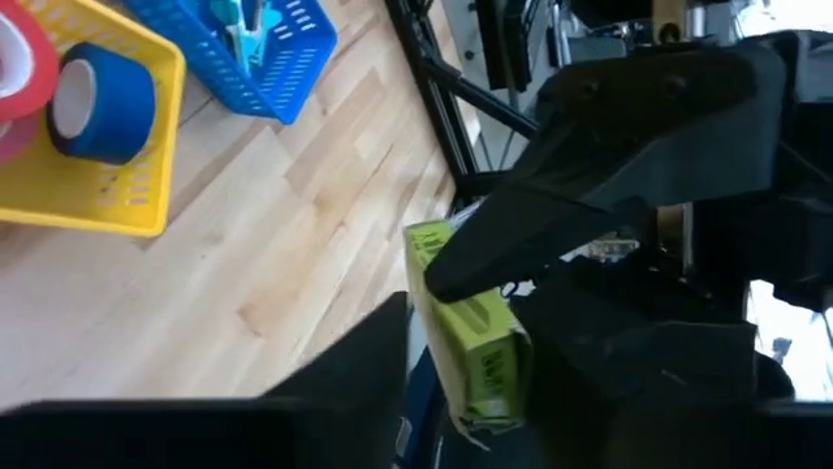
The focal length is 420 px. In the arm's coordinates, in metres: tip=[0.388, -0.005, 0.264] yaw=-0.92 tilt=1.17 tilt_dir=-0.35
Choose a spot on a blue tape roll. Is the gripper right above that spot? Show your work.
Blue tape roll: at (102, 106)
Going straight down, the gripper lands at: (14, 311)
Error right in the picture ≈ -0.002 m
Error up in the picture ≈ 0.102 m
Picture right, in the arm's axes = (cos(yaw), sin(yaw)) = (cos(-0.92), sin(-0.92)) = (0.606, -0.796)
Picture up, in the arm's axes = (-sin(yaw), cos(yaw)) = (0.796, 0.606)
Move = error right × picture right + error up × picture up = -0.002 × (0.606, -0.796) + 0.102 × (0.796, 0.606) = (0.080, 0.063) m
New position = tip + move = (0.388, -0.005) + (0.080, 0.063) = (0.468, 0.058) m
Distance to move = √(0.080² + 0.063²) = 0.102 m
Lined up (within 0.02 m)? 0.102 ≥ 0.02, so no
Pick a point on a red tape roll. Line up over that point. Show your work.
Red tape roll: at (27, 51)
Going straight down, the gripper lands at: (14, 311)
Error right in the picture ≈ -0.031 m (as if seen from straight overhead; perspective puts the point's pixel right of the landing spot)
Error up in the picture ≈ 0.116 m
Picture right, in the arm's axes = (cos(yaw), sin(yaw)) = (cos(-0.92), sin(-0.92)) = (0.606, -0.796)
Picture up, in the arm's axes = (-sin(yaw), cos(yaw)) = (0.796, 0.606)
Move = error right × picture right + error up × picture up = -0.031 × (0.606, -0.796) + 0.116 × (0.796, 0.606) = (0.074, 0.095) m
New position = tip + move = (0.388, -0.005) + (0.074, 0.095) = (0.462, 0.090) m
Distance to move = √(0.074² + 0.095²) = 0.120 m
Already lined up (within 0.02 m)? 0.120 ≥ 0.02, so no
